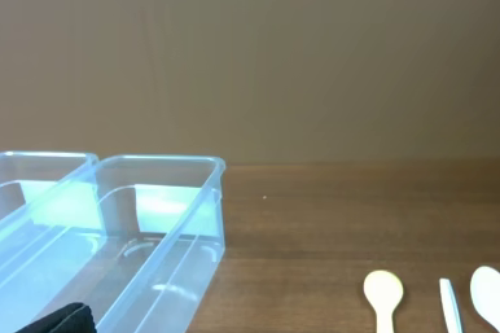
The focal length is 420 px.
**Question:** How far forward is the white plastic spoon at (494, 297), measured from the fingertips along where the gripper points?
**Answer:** 20.2cm from the fingertips.

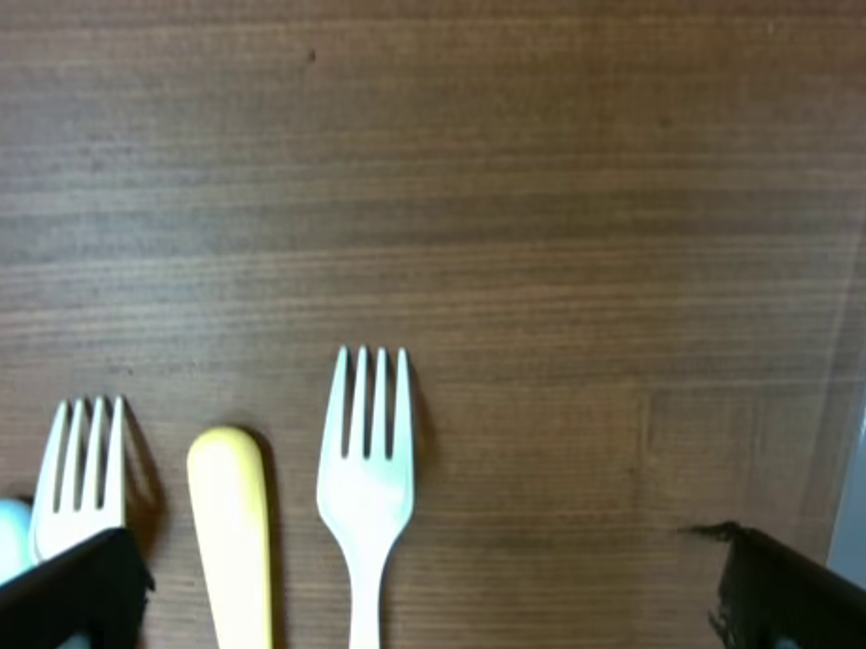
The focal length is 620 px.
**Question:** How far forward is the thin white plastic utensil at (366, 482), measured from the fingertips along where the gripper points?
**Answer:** 7.3cm from the fingertips.

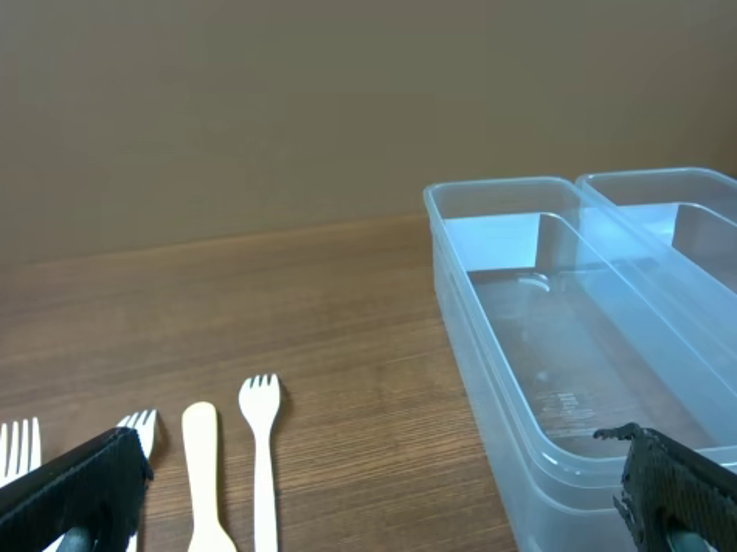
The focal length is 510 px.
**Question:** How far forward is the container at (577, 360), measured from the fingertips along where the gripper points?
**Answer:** 24.5cm from the fingertips.

